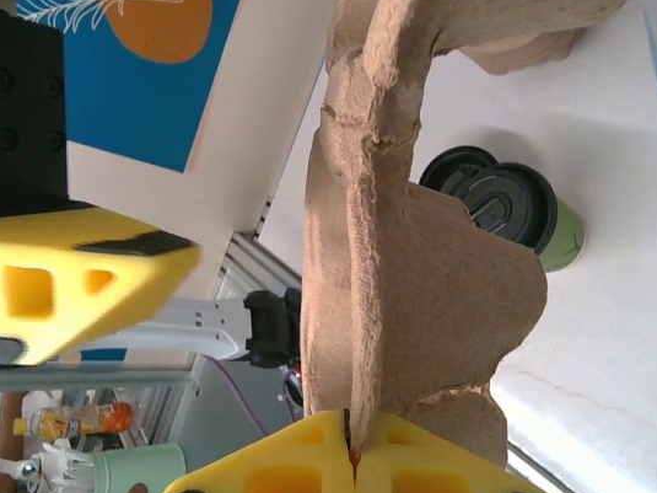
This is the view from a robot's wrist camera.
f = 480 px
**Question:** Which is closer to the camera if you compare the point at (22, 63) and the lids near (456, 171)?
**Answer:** the point at (22, 63)

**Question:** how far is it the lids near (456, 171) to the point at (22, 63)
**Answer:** about 0.421 m

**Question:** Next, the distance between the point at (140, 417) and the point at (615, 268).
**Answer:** about 1.014 m

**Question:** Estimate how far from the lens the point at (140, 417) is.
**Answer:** about 1.078 m

